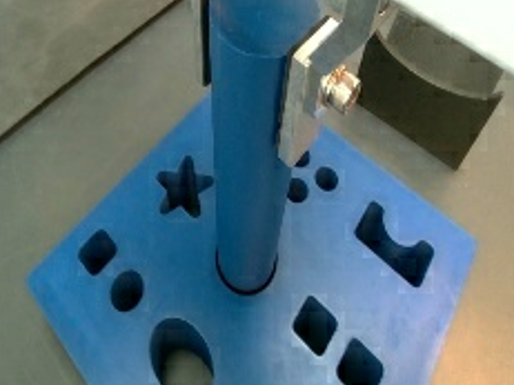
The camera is 0.270 meters above the table.
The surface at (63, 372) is 0.000 meters above the table.
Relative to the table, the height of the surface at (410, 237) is 0.050 meters.
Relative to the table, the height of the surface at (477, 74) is 0.022 meters.
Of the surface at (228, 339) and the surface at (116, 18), the surface at (116, 18) is lower.
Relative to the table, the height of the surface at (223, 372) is 0.050 meters.
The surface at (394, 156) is 0.000 meters above the table.
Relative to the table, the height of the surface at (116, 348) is 0.050 meters.
